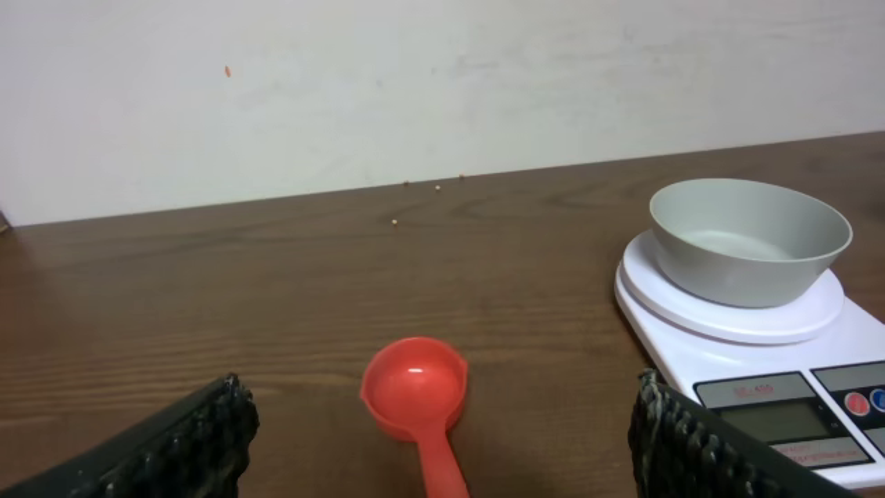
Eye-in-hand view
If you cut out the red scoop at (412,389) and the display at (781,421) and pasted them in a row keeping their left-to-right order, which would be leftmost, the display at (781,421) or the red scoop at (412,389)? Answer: the red scoop
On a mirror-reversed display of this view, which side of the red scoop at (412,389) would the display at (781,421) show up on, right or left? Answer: left
